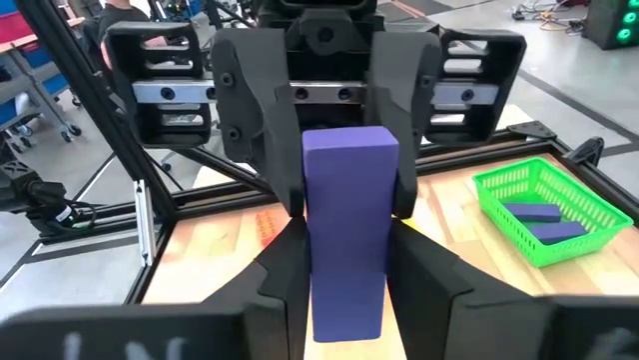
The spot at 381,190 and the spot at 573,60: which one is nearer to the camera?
The spot at 381,190
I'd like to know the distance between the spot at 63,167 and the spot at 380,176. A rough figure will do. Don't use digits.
Three hundred eighty-one centimetres
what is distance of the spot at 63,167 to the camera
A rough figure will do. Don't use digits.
Three hundred two centimetres
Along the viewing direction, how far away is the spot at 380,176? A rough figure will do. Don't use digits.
Nine centimetres
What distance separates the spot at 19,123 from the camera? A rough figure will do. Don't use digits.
Three hundred forty-eight centimetres
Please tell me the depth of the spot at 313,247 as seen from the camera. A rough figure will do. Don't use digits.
Ten centimetres
